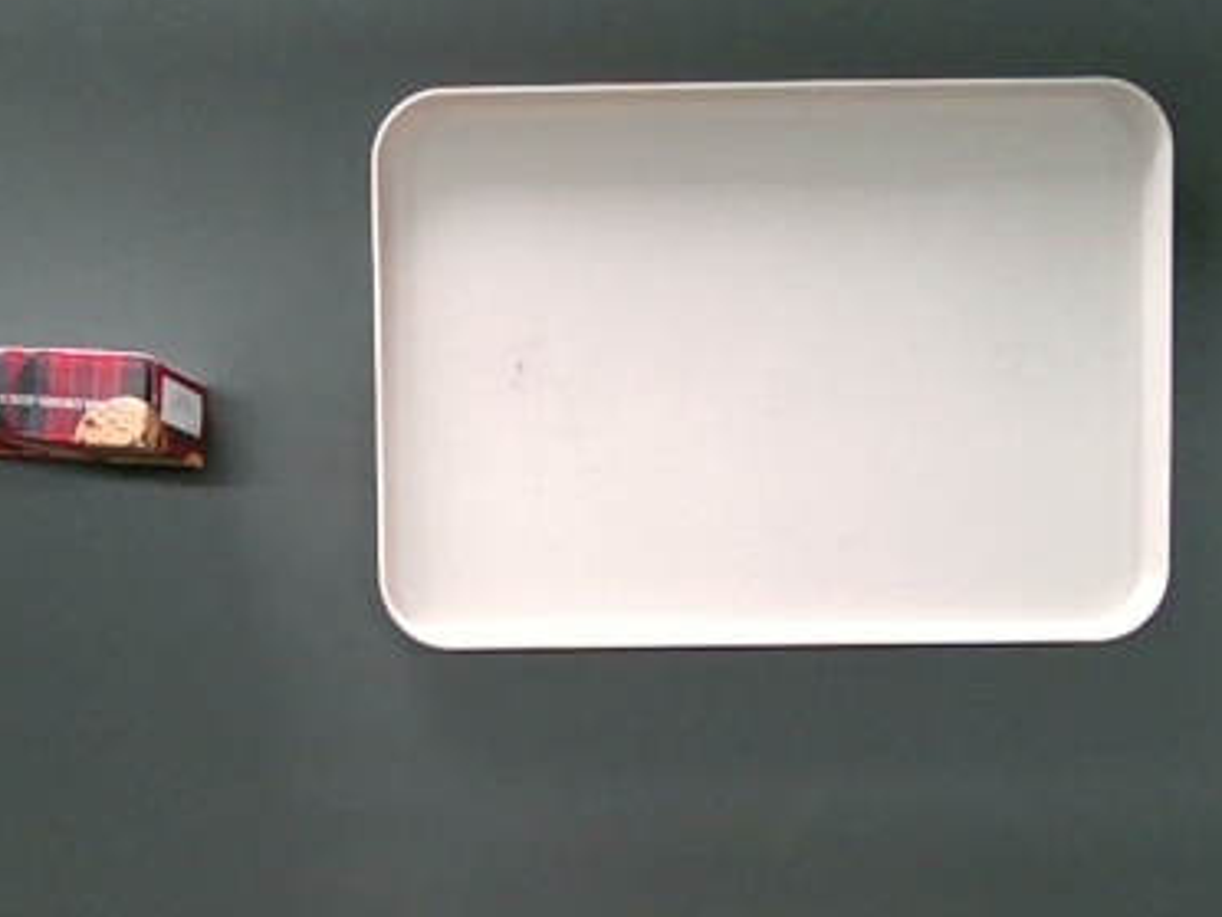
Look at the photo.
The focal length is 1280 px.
Operator: How long does the tray near column 773, row 616 measure from end to end? Roughly is fine.
Robot: About 38 cm
Operator: Am I right that the tray near column 773, row 616 is wider than 10 cm?
Robot: Yes
Operator: How far does the tray near column 773, row 616 lie from the point of view of this shot? Roughly is fine.
Robot: About 62 cm
